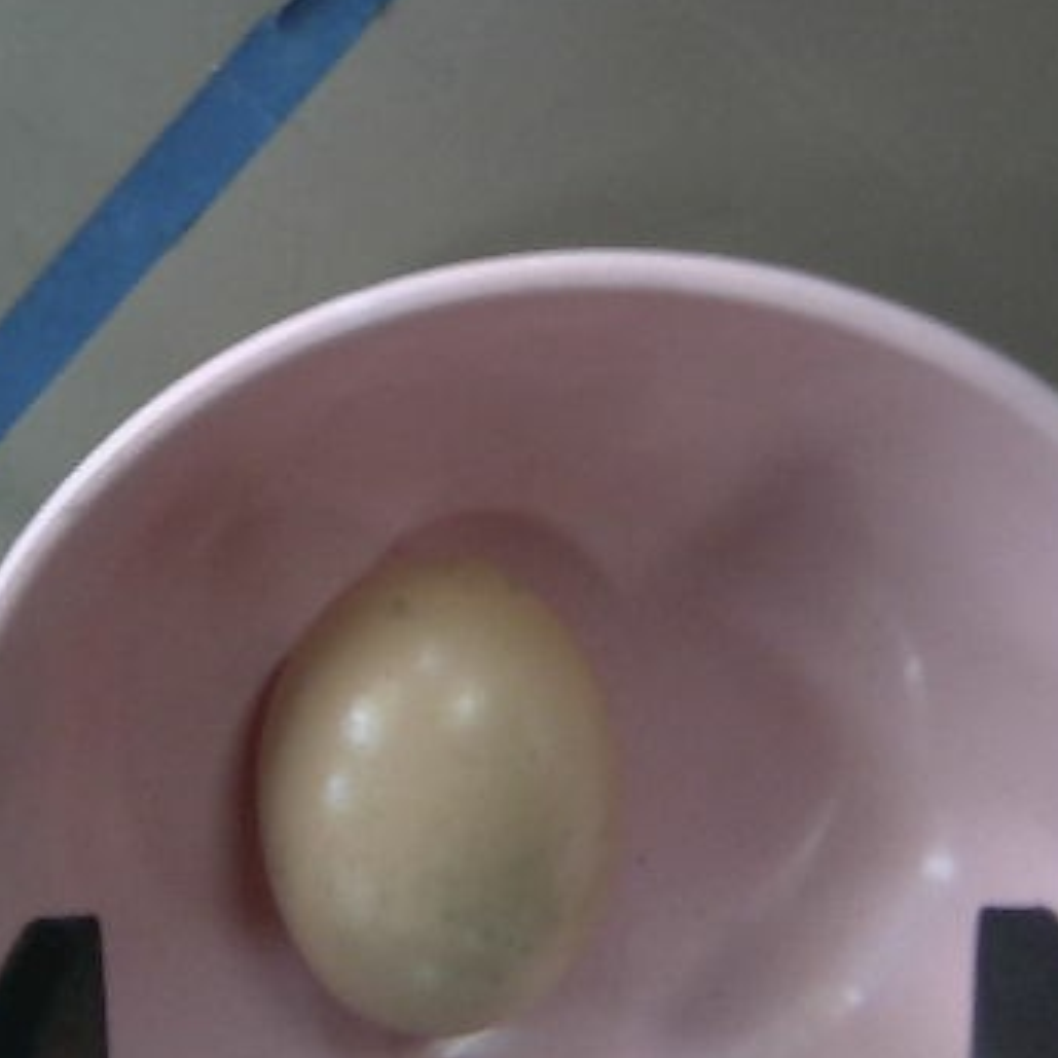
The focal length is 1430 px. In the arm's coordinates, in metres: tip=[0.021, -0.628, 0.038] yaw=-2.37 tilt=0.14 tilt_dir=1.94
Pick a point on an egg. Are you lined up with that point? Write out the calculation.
Egg: pixel (433, 738)
Spot straight below the gripper: (528, 925)
Error right in the image: about -0.011 m
Error up in the image: about 0.022 m
Image right, in the arm's axes = (cos(yaw), sin(yaw)) = (cos(-2.37), sin(-2.37)) = (-0.717, -0.697)
Image up, in the arm's axes = (-sin(yaw), cos(yaw)) = (0.697, -0.717)
Move = error right * image right + error up * image up = -0.011 * (-0.717, -0.697) + 0.022 * (0.697, -0.717) = (0.023, -0.008) m
New position = tip + move = (0.021, -0.628) + (0.023, -0.008) = (0.044, -0.636) m
Distance to move = sqrt(0.023^2 + (-0.008)^2) = 0.024 m
Lined up (within 0.02 m)? 0.024 >= 0.02, so no
